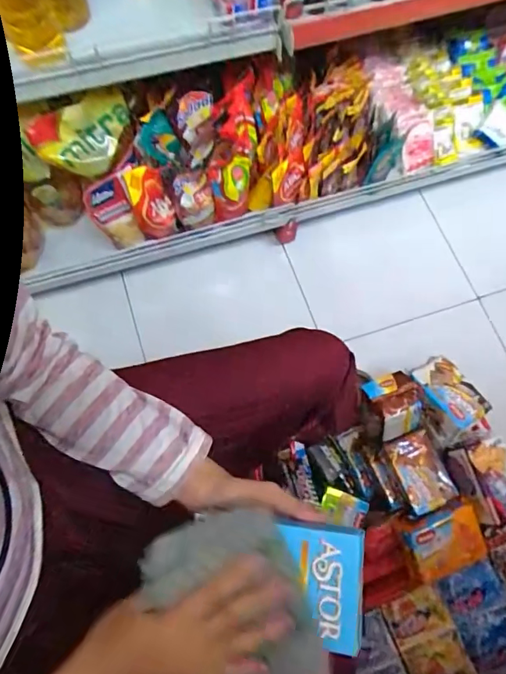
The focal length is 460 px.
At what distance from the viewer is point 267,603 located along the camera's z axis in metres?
0.351

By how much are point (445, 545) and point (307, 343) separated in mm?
404

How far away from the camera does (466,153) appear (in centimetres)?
108.4

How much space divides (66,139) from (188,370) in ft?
1.720

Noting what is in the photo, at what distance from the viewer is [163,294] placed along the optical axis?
1.165m

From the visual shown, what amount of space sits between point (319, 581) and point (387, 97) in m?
1.055

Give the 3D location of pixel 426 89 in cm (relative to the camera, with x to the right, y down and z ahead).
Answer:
(38.9, -55.8, 104.2)

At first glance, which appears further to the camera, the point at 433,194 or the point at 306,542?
the point at 433,194

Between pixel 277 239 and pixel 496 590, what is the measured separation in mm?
831

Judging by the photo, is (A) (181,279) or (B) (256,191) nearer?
(B) (256,191)

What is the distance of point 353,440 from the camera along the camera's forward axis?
34.90 inches

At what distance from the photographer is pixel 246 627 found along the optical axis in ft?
1.154

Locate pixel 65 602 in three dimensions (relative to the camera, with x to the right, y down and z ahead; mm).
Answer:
(-179, 255, 443)

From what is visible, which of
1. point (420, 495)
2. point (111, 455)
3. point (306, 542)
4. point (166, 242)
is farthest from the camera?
point (166, 242)

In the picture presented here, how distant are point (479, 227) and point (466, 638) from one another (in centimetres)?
89.8

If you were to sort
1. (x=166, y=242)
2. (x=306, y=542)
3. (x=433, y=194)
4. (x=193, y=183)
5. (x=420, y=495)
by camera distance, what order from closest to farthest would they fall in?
(x=306, y=542), (x=420, y=495), (x=193, y=183), (x=166, y=242), (x=433, y=194)

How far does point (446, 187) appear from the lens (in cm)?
115.8

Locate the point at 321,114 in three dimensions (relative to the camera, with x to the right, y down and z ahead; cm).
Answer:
(15.2, -49.4, 102.8)

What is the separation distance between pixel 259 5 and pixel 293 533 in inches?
30.01

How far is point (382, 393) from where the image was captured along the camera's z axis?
751mm

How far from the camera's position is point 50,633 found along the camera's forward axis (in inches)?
16.83

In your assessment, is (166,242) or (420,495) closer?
(420,495)

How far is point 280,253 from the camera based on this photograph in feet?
3.782
